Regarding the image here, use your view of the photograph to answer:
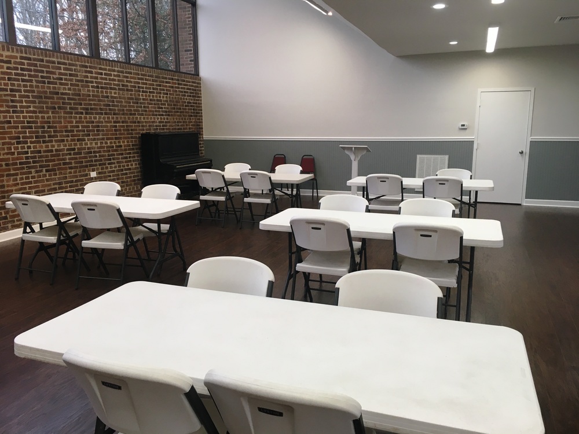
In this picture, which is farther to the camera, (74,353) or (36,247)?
(36,247)

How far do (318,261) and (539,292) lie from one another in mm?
1987

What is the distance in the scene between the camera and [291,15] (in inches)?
344

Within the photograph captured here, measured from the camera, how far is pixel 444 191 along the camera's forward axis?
207 inches

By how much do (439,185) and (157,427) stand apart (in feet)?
15.1

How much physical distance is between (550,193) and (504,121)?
146 cm

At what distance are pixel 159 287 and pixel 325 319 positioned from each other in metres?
0.81

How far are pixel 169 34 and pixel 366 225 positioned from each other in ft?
23.9

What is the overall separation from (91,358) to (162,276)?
3.13 meters

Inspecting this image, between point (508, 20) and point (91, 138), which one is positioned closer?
point (508, 20)

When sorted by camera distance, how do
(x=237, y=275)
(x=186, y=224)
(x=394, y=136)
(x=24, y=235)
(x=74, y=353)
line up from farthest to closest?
(x=394, y=136) > (x=186, y=224) > (x=24, y=235) > (x=237, y=275) > (x=74, y=353)

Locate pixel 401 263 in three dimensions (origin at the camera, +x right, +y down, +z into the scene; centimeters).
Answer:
(81, 33, 327)

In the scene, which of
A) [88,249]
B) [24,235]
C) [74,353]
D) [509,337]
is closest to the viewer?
[74,353]

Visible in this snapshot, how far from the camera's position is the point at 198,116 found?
960cm

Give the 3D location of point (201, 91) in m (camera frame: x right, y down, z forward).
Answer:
(-1.87, -2.69, 9.64)

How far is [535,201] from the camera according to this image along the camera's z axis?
25.7ft

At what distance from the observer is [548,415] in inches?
86.4

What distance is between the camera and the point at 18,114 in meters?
5.64

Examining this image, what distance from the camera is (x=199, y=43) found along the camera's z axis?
9.48 meters

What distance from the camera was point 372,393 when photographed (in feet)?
3.96

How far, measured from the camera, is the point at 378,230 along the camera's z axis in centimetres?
303

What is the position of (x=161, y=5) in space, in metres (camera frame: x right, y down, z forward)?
(-2.39, -3.96, 8.43)

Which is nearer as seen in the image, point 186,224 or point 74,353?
point 74,353
